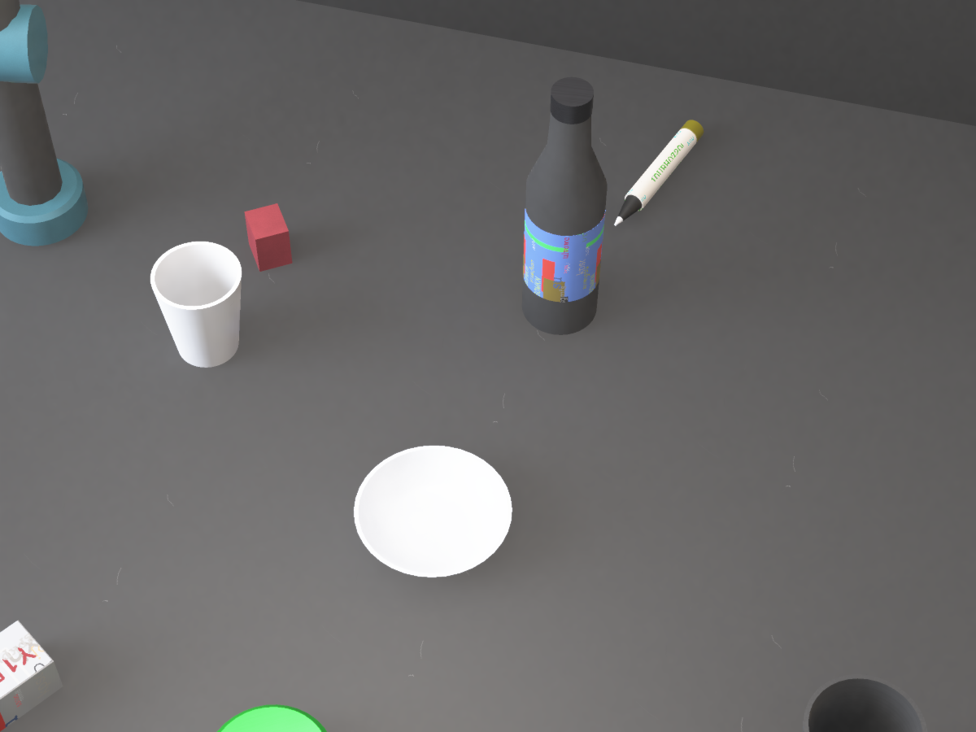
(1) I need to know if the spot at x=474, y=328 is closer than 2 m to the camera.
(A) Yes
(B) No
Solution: A
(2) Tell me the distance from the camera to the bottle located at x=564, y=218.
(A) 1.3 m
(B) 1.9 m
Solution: A
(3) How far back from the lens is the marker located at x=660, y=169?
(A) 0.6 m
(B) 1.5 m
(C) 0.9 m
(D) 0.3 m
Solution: B
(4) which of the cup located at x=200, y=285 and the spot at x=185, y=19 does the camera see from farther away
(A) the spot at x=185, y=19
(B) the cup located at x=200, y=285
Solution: A
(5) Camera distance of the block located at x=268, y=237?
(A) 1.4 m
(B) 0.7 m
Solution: A
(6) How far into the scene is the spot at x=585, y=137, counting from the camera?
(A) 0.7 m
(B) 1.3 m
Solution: B
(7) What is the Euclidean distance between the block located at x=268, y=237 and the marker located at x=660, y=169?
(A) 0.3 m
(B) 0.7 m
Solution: A
